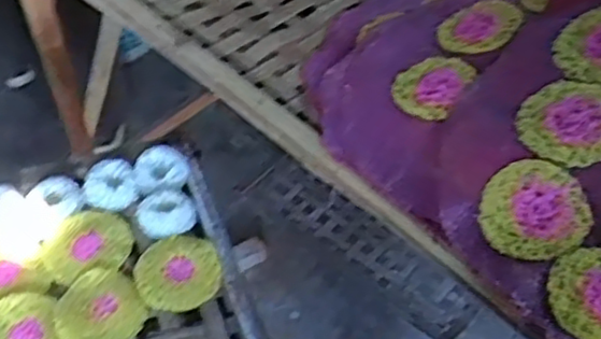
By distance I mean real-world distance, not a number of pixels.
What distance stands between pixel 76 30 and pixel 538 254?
2.697ft

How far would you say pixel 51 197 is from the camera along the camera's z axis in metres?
0.677

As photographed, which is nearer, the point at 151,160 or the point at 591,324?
the point at 591,324

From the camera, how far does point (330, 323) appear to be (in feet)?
5.144

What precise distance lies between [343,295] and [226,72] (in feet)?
3.243

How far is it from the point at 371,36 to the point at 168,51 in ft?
0.679

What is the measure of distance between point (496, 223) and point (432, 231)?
0.050 metres

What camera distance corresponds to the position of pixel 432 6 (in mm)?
752

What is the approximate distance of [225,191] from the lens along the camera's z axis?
170.4 cm

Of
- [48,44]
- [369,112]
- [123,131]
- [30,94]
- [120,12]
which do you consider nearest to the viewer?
[369,112]

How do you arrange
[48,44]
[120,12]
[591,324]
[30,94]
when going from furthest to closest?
[30,94]
[48,44]
[120,12]
[591,324]

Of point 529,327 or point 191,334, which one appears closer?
point 529,327

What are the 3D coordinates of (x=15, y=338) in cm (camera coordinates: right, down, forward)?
(-23.6, 14.0, 59.8)

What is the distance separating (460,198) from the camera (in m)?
0.581

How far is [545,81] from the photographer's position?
1.973 ft

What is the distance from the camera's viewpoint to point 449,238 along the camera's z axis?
0.579m

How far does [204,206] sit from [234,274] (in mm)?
82

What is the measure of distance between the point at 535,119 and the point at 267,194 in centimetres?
98.7

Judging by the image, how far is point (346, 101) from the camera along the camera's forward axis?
0.672 m

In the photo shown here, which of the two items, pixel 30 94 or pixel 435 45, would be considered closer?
pixel 435 45

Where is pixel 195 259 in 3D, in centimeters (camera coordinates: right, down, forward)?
(-9.5, 8.1, 65.3)

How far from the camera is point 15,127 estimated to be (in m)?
2.175

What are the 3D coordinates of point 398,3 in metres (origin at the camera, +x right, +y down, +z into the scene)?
(0.104, -0.177, 0.781)
